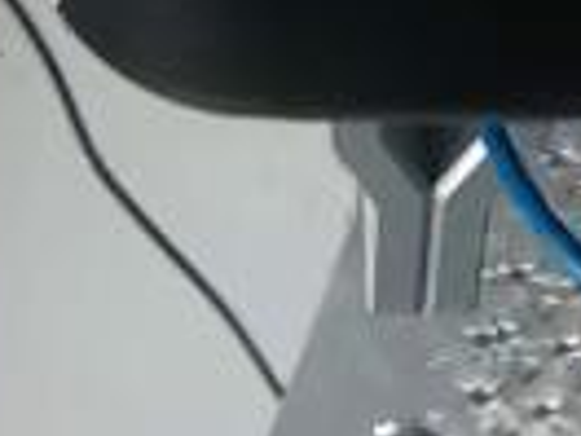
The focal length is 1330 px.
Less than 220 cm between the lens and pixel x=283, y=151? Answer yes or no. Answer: Yes
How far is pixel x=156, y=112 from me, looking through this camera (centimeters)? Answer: 140.4 cm.
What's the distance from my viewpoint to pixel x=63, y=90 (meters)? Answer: Pixel x=63, y=90 sits about 1.448 m away.
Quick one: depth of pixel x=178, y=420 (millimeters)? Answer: Close to 1227 mm.
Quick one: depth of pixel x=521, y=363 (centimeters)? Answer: I'd say 38.6 cm.
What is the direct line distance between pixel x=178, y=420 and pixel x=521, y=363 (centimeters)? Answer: The distance is about 87.1 cm.
